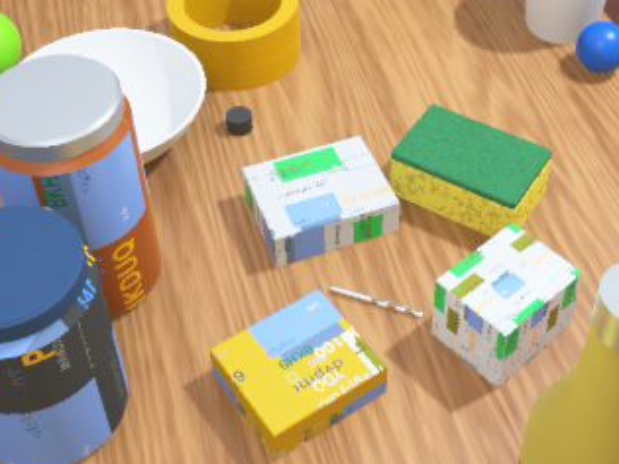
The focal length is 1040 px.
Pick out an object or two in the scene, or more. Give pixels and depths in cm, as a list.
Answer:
- jar (75, 164): 55.3 cm
- bottle (596, 455): 39.9 cm

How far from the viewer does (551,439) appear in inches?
16.26

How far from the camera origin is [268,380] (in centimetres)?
58.7

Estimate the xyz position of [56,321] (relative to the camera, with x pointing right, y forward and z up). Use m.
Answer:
(-0.122, 0.509, -0.042)

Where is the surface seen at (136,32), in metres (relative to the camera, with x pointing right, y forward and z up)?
(-0.130, 0.777, 0.150)

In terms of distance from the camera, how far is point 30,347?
1.653 feet

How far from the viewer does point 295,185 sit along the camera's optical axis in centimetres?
68.4

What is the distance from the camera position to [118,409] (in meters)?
0.59

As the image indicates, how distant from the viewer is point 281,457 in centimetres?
58.3

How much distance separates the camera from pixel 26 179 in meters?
0.56

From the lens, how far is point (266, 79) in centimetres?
79.3
